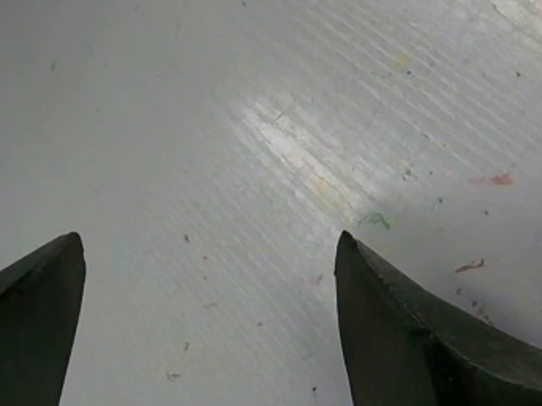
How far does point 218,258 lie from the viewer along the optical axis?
0.779 feet

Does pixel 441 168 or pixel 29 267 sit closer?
pixel 29 267

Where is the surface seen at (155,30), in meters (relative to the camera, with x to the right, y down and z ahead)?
(-0.047, -0.071, 0.249)

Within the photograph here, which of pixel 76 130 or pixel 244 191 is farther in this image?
pixel 76 130

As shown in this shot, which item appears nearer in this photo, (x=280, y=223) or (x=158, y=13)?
(x=280, y=223)

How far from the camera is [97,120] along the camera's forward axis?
268 millimetres

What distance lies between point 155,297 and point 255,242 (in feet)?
0.18

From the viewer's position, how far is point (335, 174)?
0.694 ft

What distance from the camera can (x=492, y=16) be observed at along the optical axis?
184 millimetres

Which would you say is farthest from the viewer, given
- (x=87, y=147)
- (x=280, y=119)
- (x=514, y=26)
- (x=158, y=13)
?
(x=87, y=147)

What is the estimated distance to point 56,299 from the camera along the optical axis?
124 mm

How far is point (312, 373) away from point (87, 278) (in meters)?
0.11

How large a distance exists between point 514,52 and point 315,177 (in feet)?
0.24

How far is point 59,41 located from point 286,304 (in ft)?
0.53

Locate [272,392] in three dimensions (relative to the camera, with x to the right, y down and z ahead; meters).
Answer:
(0.000, 0.068, 0.227)

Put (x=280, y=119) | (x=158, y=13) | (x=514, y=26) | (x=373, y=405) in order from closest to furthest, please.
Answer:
(x=373, y=405) < (x=514, y=26) < (x=280, y=119) < (x=158, y=13)

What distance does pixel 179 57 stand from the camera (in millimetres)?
243

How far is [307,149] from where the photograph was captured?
0.22 m

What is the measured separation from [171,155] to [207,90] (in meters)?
0.03

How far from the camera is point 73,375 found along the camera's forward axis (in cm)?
28.1

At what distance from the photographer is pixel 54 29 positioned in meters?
0.28

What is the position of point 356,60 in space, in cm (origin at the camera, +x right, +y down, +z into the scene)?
(2.8, -4.7, 20.6)

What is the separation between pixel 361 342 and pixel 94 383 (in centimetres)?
18.5
